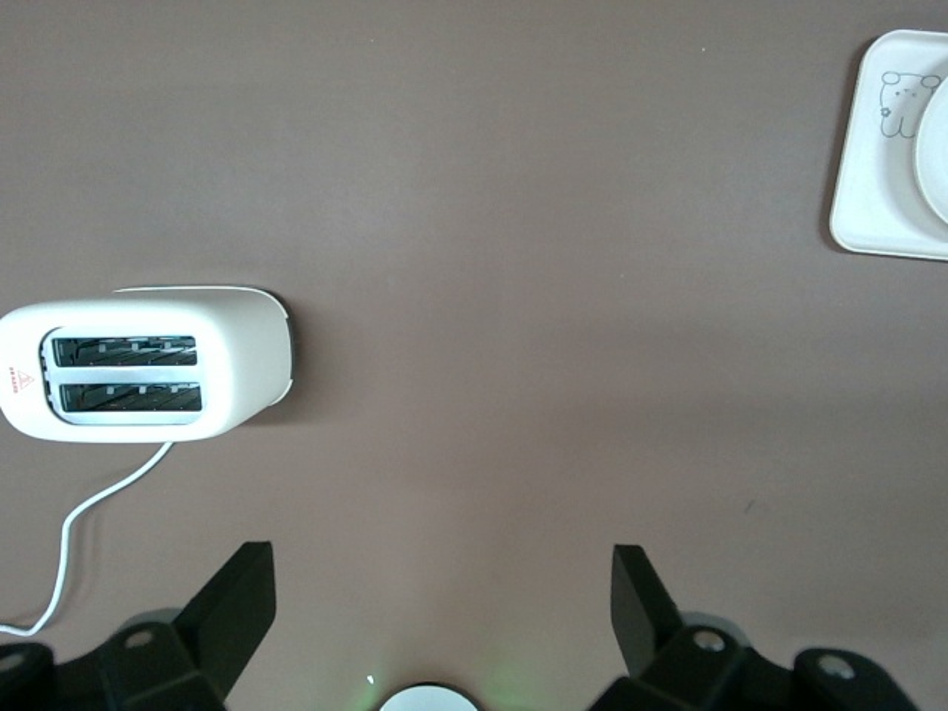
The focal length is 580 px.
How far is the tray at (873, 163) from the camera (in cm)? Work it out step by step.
True size ≈ 22.3 cm
Edges: (888, 33), (888, 254)
Apparent size = 254 - 33 = 221 px
Distance = focal length · true size / apparent size = 580 · 22.3 / 221 = 58.5 cm
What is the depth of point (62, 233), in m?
0.640
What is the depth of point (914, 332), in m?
0.641
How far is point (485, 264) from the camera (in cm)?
63.7
